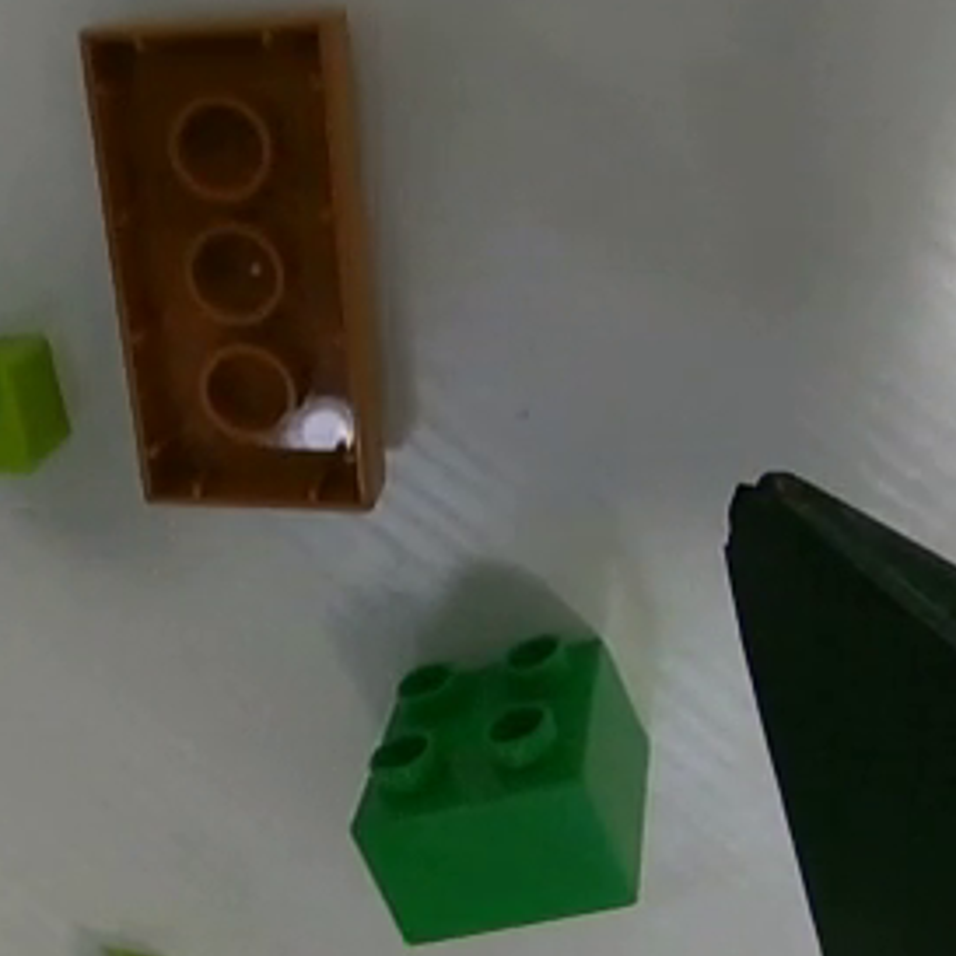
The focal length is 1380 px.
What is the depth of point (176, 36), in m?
0.166
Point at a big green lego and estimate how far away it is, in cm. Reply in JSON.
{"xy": [499, 817], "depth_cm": 16.8}
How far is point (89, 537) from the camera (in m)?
0.205
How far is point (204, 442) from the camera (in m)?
0.186
